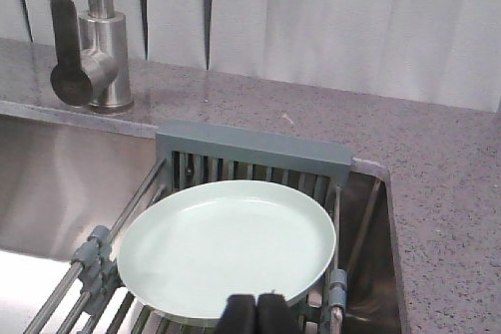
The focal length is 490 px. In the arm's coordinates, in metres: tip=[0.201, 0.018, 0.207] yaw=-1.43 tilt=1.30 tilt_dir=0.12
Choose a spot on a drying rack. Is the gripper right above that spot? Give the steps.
Drying rack: pixel (239, 155)
Spot straight below the gripper: below the image
Offset right in the image ~ -0.002 m
Offset up in the image ~ 0.340 m
Image right, in the arm's axes = (cos(yaw), sin(yaw)) = (cos(-1.43), sin(-1.43)) = (0.140, -0.990)
Image up, in the arm's axes = (-sin(yaw), cos(yaw)) = (0.990, 0.140)
Move = offset right * image right + offset up * image up = -0.002 * (0.140, -0.990) + 0.340 * (0.990, 0.140) = (0.336, 0.050) m
Goal = tip + move = (0.201, 0.018) + (0.336, 0.050) = (0.537, 0.068) m
Distance to move = sqrt(0.336**2 + 0.050**2) = 0.340 m
Lined up (within 0.02 m)? 0.340 >= 0.02, so no
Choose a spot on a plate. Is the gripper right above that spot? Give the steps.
Plate: pixel (227, 245)
Spot straight below the gripper: below the image
Offset right in the image ~ -0.007 m
Offset up in the image ~ 0.252 m
Image right, in the arm's axes = (cos(yaw), sin(yaw)) = (cos(-1.43), sin(-1.43)) = (0.140, -0.990)
Image up, in the arm's axes = (-sin(yaw), cos(yaw)) = (0.990, 0.140)
Move = offset right * image right + offset up * image up = -0.007 * (0.140, -0.990) + 0.252 * (0.990, 0.140) = (0.248, 0.042) m
Goal = tip + move = (0.201, 0.018) + (0.248, 0.042) = (0.449, 0.060) m
Distance to move = sqrt(0.248**2 + 0.042**2) = 0.252 m
Lined up (within 0.02 m)? 0.252 >= 0.02, so no
